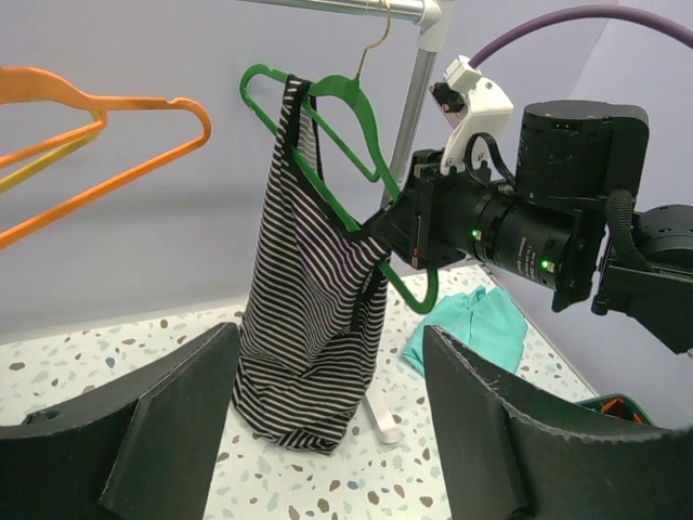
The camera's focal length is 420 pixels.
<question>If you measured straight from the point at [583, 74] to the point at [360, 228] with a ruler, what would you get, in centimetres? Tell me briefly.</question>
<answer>Around 65.0 cm, point to point.</answer>
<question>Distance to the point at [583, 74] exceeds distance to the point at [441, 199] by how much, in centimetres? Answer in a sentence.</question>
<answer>The gap is 47.9 cm.</answer>
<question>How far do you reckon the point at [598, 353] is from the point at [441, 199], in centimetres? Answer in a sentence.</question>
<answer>It comes to 70.9 cm.</answer>
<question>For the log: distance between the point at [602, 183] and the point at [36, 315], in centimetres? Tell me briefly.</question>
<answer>79.0 cm</answer>
